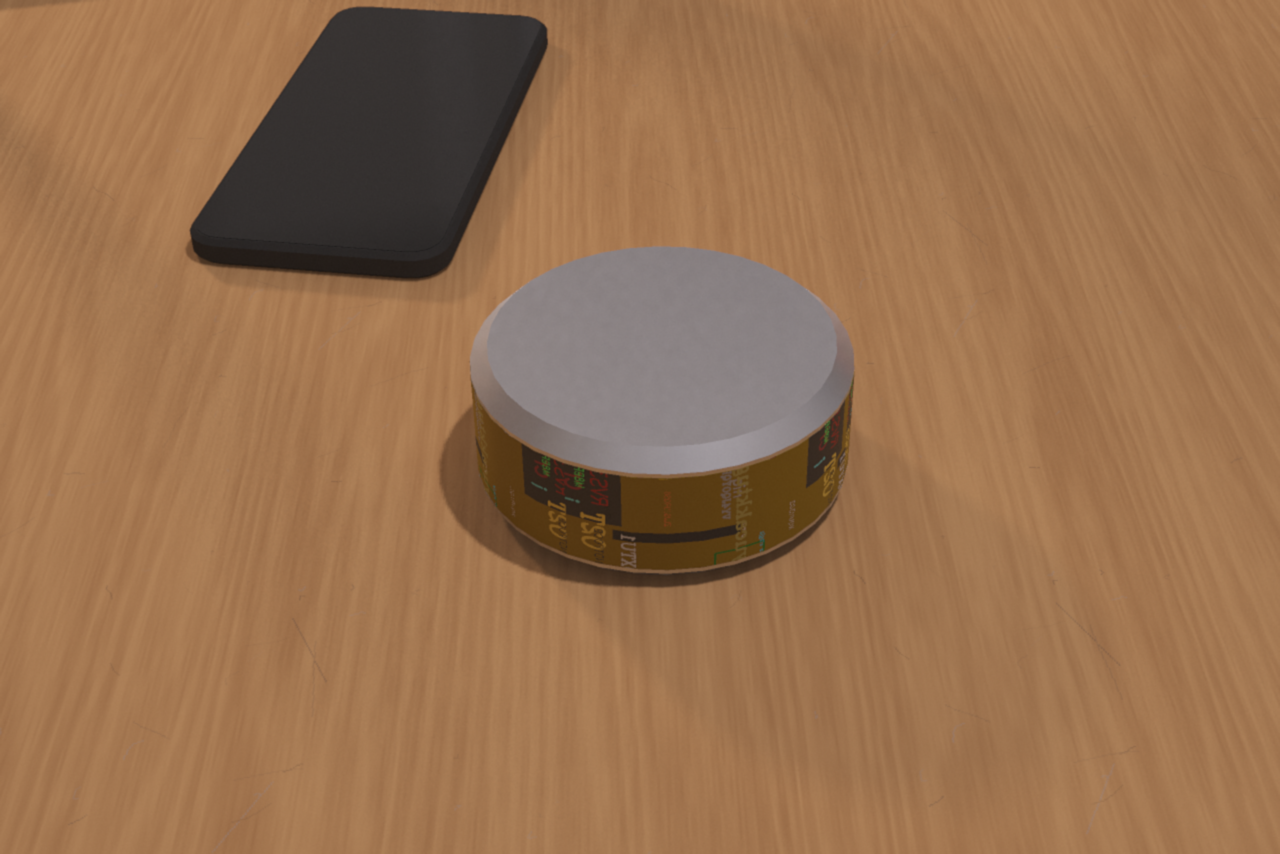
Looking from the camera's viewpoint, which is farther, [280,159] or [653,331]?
[280,159]

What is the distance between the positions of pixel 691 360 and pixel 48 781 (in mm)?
156

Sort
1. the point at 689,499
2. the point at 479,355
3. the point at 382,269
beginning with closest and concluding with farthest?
the point at 689,499 → the point at 479,355 → the point at 382,269

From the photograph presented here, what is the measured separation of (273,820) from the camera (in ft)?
1.125

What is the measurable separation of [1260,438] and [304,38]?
13.27 inches

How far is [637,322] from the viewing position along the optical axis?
0.410 meters

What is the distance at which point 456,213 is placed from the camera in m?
0.501

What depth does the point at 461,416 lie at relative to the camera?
1.448 feet

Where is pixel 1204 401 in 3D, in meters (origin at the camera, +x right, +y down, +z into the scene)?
(0.136, -0.006, 0.443)

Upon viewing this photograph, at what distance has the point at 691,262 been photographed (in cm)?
43.0

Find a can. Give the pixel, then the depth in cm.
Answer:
[662,409], 38.4 cm

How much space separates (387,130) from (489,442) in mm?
173

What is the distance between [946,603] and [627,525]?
0.228ft

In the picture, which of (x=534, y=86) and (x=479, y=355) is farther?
(x=534, y=86)

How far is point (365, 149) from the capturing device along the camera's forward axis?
53.0cm

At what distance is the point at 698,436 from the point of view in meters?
0.377

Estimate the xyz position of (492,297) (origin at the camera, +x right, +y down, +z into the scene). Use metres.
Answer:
(-0.039, -0.034, 0.482)

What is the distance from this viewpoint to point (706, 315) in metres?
0.412
